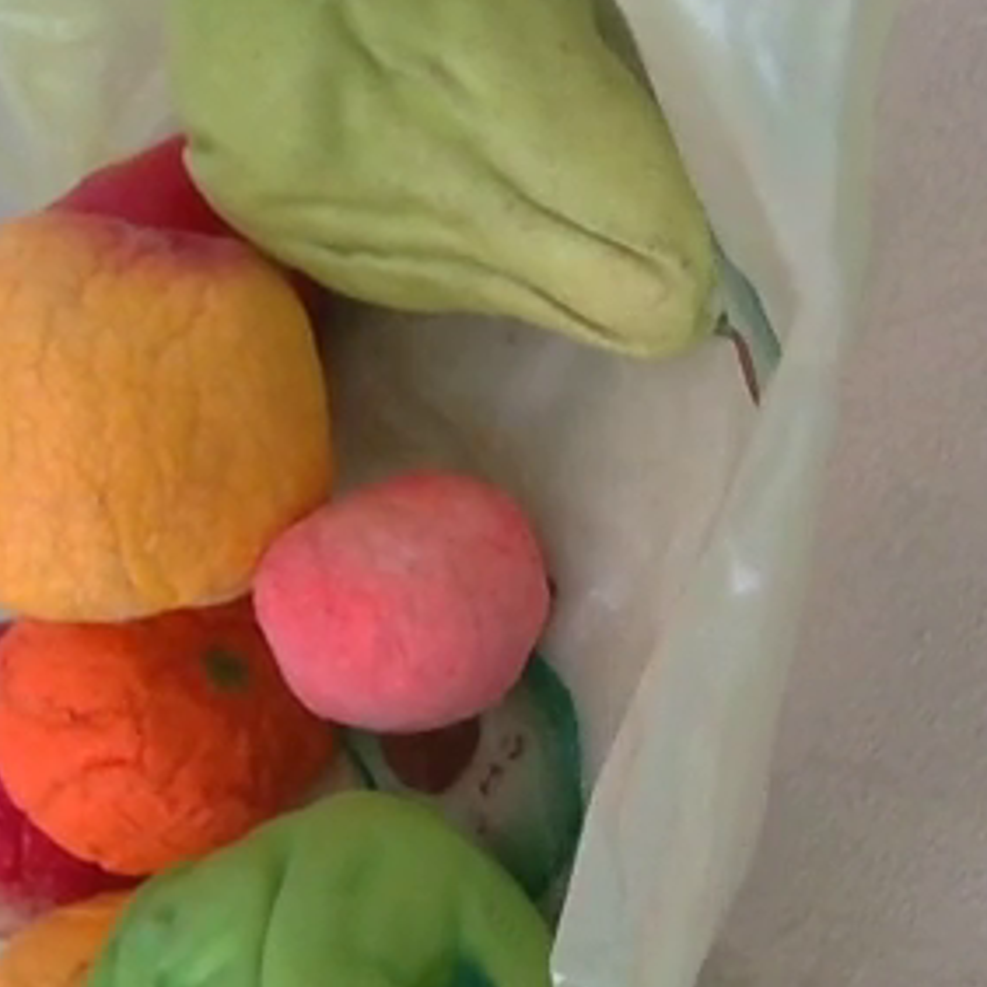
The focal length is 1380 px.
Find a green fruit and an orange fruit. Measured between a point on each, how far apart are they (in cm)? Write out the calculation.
Green fruit: pixel (414, 113), depth ≈ 18.2 cm
Orange fruit: pixel (110, 386), depth ≈ 19.9 cm
Offset across the image ≈ 5.7 cm
Depth offset = 19.9 − 18.2 = 1.7 cm
Total distance = √(offset across the image² + depth offset²) = √(5.7² + 1.7²) = 5.9 cm
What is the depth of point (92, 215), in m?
0.214
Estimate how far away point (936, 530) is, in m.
0.172
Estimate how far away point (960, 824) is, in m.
0.168
